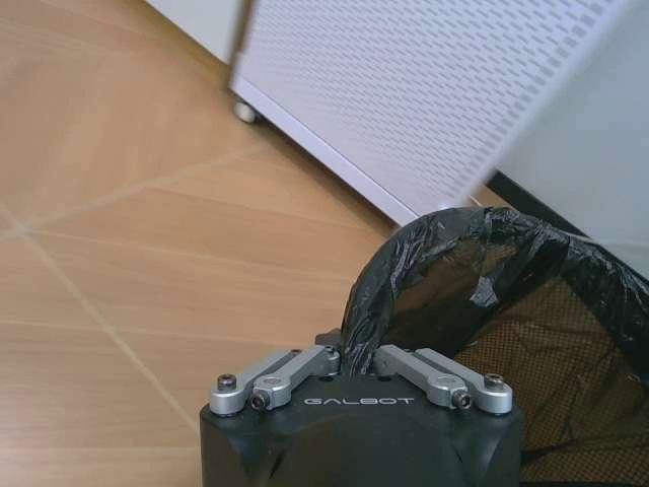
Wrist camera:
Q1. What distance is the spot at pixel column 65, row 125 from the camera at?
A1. Roughly 71.3 cm

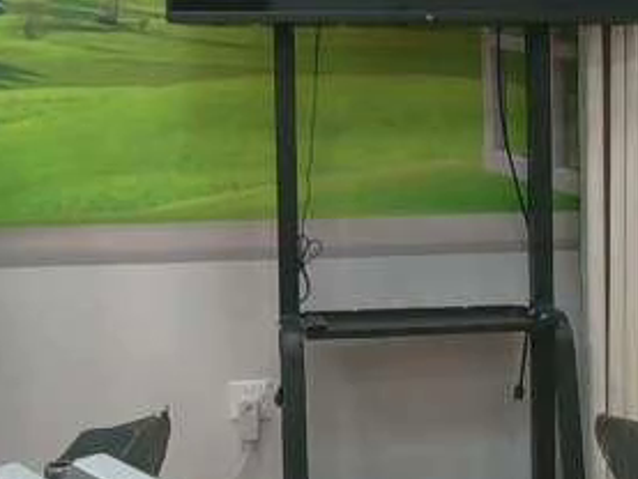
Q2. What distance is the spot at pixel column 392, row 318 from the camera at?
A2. Roughly 177.6 cm

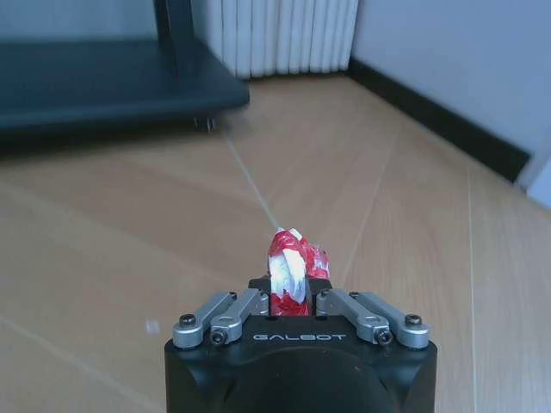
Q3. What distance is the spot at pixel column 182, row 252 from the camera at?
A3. Roughly 40.8 cm

